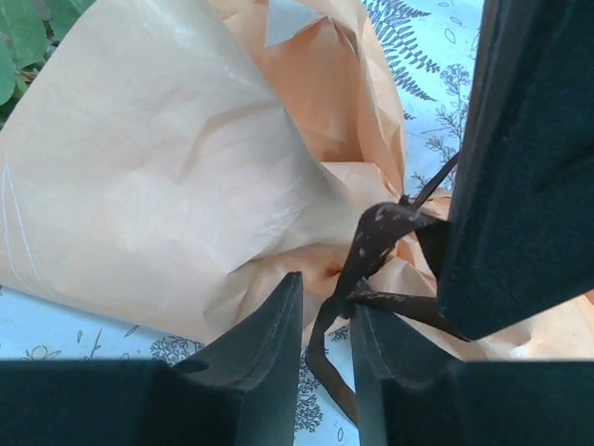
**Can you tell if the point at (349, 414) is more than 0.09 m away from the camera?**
Yes.

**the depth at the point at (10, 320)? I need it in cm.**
23.0 cm.

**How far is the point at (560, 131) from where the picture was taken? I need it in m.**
0.058 m.

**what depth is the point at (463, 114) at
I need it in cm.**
24.4 cm.

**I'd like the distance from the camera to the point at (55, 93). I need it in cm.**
13.5 cm.

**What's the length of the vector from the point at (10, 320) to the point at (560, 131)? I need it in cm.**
25.9 cm.

